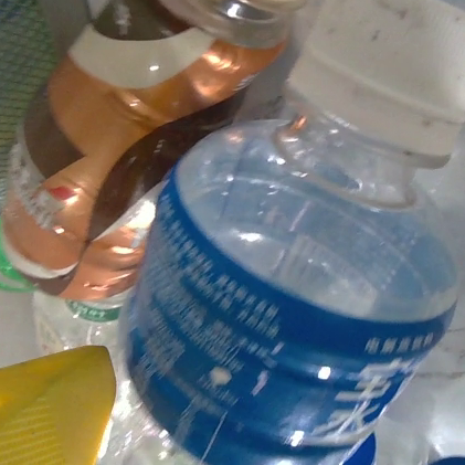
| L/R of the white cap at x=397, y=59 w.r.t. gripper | Right. |
